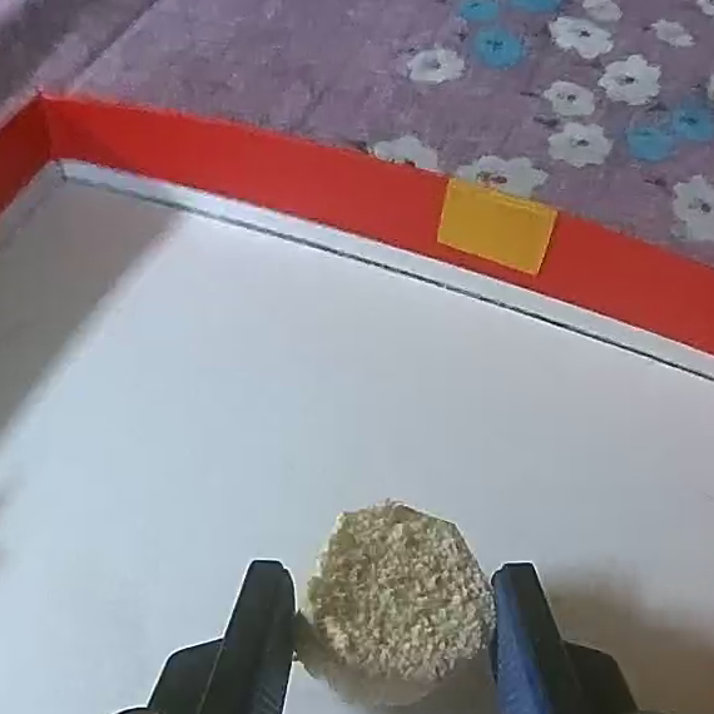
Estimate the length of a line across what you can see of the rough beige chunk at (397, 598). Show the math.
True size ~ 3.1 cm
Opposite edges: (390, 706), (404, 502)
Apparent size = sqrt((404 - 390)**2 + (706 - 502)**2) = 204 px
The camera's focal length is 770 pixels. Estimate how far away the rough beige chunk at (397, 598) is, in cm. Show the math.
Distance = focal length * true size / apparent size = 770 * 3.1 / 204 = 11.7 cm
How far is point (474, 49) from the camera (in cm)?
24.2
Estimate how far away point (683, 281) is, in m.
0.159
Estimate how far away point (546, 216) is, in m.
0.160
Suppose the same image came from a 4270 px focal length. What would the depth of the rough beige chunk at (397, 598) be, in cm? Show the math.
Distance = focal length * true size / apparent size = 4270 * 3.1 / 204 = 64.9 cm
